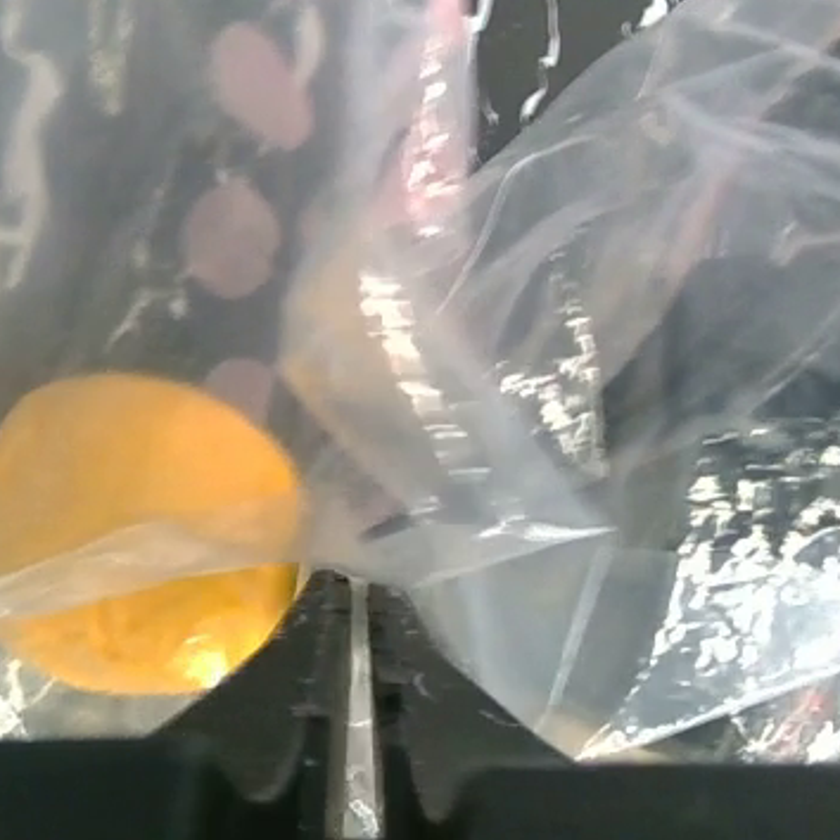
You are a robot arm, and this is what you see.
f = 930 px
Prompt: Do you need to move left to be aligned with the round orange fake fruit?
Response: Yes.

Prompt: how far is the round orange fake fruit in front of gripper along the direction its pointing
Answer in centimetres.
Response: About 3.3 cm.

